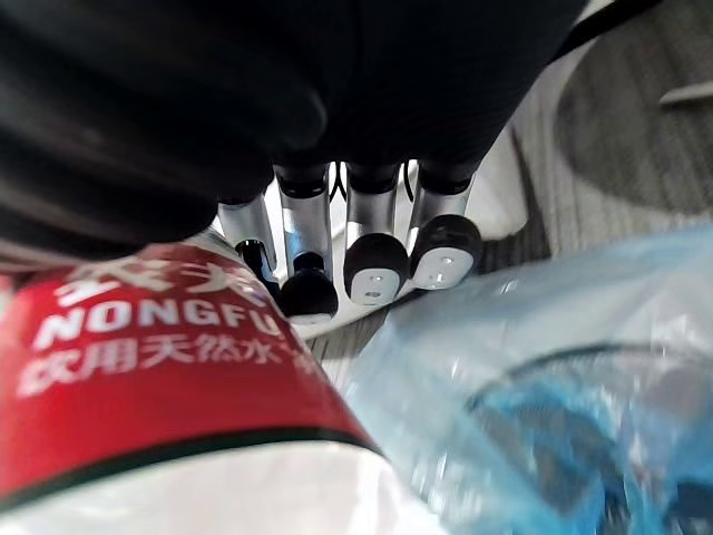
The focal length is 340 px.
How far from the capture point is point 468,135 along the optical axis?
6.5 centimetres

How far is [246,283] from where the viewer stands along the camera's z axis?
9.5 cm

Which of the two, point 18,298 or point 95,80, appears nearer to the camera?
point 95,80

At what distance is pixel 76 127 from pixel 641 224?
1.740ft

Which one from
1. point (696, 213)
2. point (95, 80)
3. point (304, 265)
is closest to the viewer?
point (95, 80)

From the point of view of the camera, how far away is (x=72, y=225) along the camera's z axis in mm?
52

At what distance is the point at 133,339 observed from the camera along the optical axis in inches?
2.52

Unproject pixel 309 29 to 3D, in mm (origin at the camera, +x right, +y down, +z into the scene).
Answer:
(-5, -31, 41)

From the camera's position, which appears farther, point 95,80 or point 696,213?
point 696,213

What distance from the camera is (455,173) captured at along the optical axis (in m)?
0.090

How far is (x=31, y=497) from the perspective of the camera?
0.045 m

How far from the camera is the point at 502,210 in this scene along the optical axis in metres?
0.384

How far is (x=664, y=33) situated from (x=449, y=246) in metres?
0.704

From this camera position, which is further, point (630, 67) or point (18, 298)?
point (630, 67)

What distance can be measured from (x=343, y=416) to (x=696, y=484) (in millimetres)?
254

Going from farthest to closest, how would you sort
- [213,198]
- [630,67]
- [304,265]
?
[630,67] → [304,265] → [213,198]

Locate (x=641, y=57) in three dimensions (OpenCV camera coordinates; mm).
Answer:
(458, -351, 509)

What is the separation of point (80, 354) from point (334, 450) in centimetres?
4.9

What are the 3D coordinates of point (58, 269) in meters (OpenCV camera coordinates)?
(-0.064, -0.003, 0.074)

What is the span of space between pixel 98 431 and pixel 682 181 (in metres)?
0.572

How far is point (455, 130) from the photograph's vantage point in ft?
0.208

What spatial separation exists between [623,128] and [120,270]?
2.109 feet

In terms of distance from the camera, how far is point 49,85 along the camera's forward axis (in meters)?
0.039
